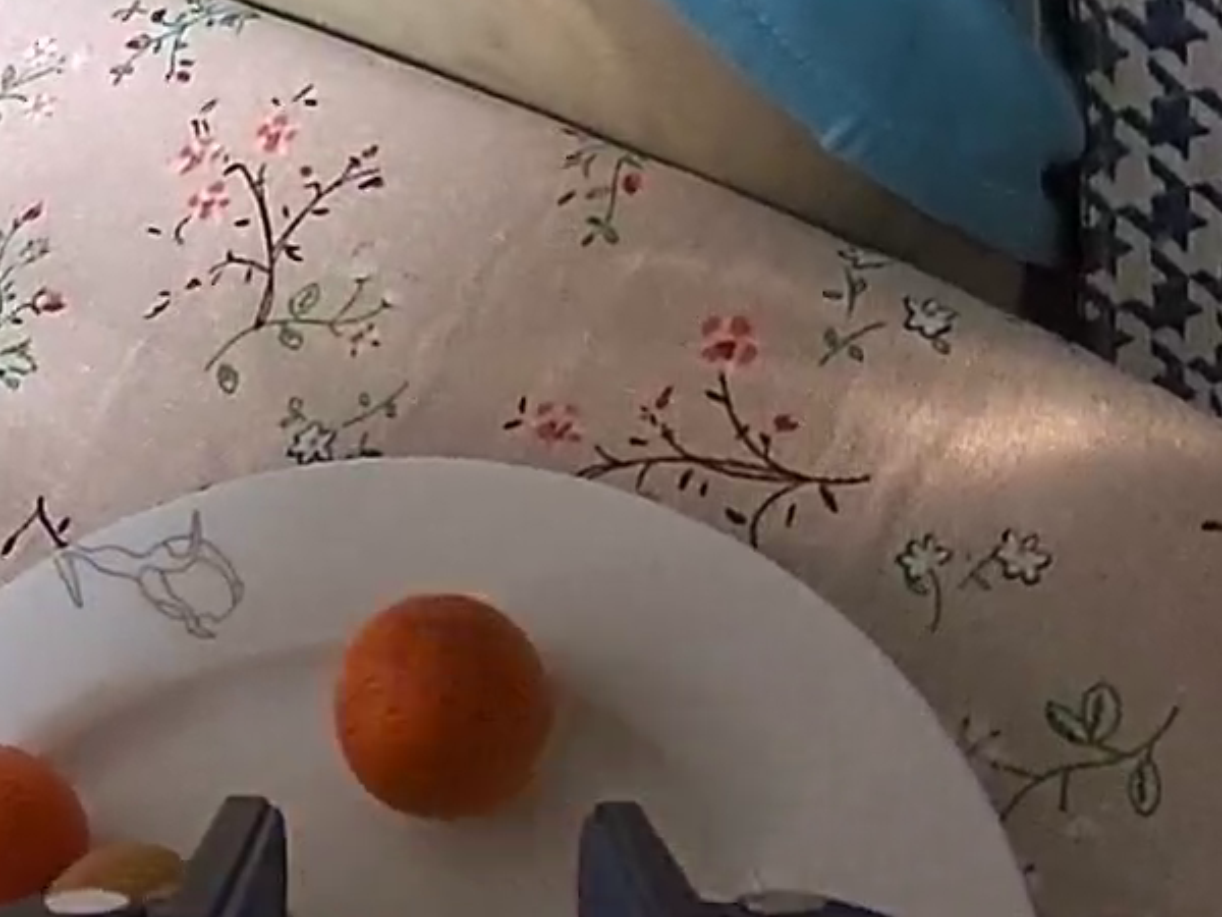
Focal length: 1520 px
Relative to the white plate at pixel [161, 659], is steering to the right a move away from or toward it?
Away from
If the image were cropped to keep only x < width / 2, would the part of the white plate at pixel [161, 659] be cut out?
No
